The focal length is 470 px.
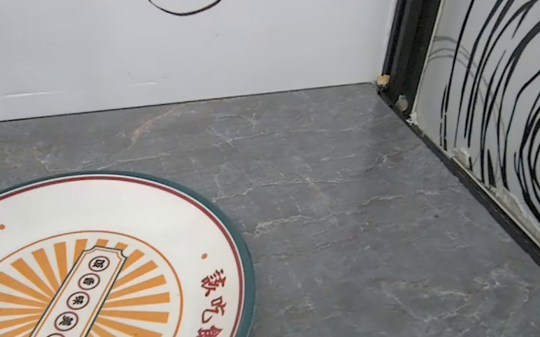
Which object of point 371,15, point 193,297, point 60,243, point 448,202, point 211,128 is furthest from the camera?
point 371,15

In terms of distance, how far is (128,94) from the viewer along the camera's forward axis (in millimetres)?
466

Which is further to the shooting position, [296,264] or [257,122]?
[257,122]

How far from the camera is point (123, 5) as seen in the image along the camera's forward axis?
17.01 inches

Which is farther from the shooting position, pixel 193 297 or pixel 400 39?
pixel 400 39

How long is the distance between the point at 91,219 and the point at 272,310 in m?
0.129

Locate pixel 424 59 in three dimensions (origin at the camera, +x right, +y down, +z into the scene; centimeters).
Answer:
(15.0, -9.7, 51.0)

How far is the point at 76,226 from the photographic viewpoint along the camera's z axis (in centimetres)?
28.4

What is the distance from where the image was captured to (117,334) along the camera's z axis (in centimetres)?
22.4

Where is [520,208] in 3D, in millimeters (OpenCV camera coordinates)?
(194, 33, 395)

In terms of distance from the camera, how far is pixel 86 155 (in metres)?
0.367

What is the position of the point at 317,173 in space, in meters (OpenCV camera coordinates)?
(0.033, 0.006, 0.359)

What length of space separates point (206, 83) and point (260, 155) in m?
0.141

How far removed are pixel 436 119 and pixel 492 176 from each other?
0.092m

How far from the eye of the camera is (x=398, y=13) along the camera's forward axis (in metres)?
0.499

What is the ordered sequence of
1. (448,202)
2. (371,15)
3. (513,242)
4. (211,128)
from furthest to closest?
(371,15) → (211,128) → (448,202) → (513,242)

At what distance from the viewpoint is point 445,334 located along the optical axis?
0.246 m

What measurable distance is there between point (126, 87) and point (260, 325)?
300 millimetres

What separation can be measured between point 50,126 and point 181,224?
0.195 m

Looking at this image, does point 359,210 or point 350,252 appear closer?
point 350,252

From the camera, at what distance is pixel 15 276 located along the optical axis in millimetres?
251

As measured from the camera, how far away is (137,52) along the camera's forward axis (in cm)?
45.2

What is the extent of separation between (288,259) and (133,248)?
0.310ft
